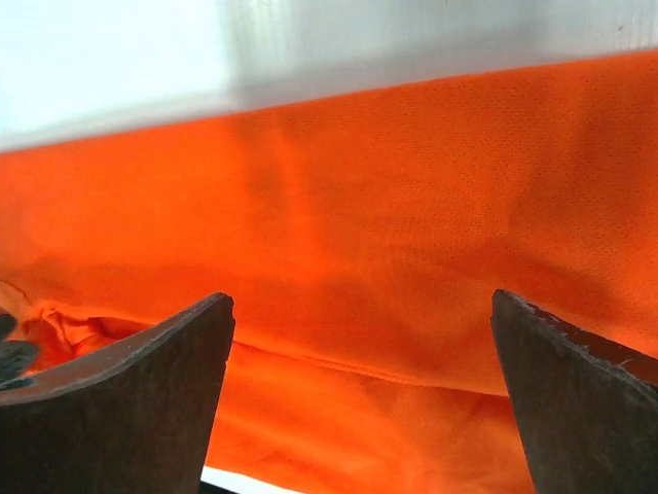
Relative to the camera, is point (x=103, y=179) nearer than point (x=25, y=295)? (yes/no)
Yes.

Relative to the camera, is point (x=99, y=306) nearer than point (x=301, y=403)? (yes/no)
No.

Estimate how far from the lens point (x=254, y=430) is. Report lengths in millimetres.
256mm.

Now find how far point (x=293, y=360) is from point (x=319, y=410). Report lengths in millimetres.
29mm.

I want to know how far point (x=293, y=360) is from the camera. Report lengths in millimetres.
225mm.

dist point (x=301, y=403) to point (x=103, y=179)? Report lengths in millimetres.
161mm.

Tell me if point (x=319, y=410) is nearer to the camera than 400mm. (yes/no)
Yes.

